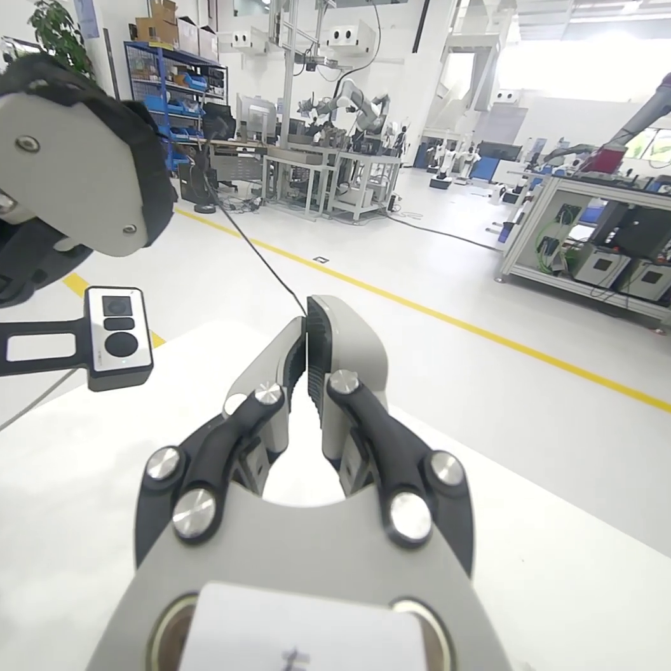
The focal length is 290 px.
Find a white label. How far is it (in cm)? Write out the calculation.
Location: (242, 628)
Endpoints: (190, 626), (419, 626)
Span in the image = 419 - 190 = 229 px
Real span ≈ 3.6 cm
Distance from the camera = focal length × real span / span in the image = 290 × 3.6 / 229 = 4.6 cm
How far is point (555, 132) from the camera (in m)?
5.158
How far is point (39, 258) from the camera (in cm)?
10.3
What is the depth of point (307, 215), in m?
3.758
